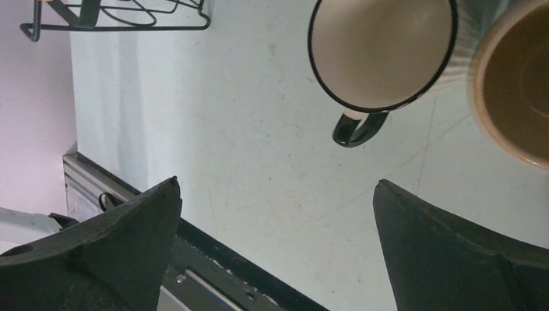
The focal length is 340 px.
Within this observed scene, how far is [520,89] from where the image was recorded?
219 mm

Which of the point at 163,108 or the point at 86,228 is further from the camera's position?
the point at 163,108

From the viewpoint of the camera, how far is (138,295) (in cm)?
10.5

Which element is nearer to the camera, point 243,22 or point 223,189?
point 243,22

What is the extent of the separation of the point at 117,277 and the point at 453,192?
0.259 m

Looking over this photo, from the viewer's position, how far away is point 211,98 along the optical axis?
42.8 cm

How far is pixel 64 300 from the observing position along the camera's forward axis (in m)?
0.069

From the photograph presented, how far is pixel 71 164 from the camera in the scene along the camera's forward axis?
75.2 cm

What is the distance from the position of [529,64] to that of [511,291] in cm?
21.6

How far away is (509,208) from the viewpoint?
24.8 cm

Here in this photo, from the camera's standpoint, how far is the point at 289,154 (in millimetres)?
368

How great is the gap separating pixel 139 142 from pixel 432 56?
18.22 inches

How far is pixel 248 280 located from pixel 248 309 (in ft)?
0.147

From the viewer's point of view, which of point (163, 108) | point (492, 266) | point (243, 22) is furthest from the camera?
point (163, 108)

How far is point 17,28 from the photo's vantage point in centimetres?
63.7

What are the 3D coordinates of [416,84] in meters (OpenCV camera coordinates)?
(0.113, -0.057, 0.264)

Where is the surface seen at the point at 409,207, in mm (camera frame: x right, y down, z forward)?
(44, 17, 109)

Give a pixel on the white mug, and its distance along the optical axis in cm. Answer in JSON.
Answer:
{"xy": [383, 33], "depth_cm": 27.0}
